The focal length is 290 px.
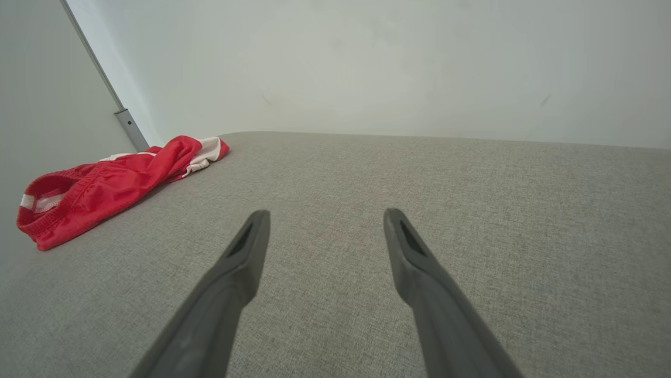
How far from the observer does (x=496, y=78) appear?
43.4 centimetres

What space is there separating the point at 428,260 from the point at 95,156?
1.102m

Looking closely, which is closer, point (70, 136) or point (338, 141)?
point (338, 141)

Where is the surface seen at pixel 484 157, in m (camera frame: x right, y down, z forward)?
(0.151, -0.032, 0.290)

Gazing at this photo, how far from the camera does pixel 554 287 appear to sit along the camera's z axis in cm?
15.2

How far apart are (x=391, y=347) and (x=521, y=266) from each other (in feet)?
0.307

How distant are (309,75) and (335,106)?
0.080 metres

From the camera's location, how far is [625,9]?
329mm

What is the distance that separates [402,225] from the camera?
0.101m

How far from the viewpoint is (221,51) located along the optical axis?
683mm

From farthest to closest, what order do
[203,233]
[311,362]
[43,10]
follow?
[43,10]
[203,233]
[311,362]

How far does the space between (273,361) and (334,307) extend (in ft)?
0.150

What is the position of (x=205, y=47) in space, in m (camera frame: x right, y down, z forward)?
(-0.310, -0.337, 0.702)

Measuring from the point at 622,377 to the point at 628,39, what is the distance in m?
0.419

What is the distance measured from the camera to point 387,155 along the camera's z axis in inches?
12.96

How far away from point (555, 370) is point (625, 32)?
43.1 centimetres

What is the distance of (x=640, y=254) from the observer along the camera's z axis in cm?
15.8

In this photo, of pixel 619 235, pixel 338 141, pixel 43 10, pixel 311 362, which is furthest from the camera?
pixel 43 10

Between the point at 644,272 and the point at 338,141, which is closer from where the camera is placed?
the point at 644,272

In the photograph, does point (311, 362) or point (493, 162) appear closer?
point (311, 362)

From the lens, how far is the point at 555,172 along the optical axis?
246 mm

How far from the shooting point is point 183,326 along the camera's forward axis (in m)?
0.062

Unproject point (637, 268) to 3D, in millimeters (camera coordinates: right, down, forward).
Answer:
(172, 45, 151)
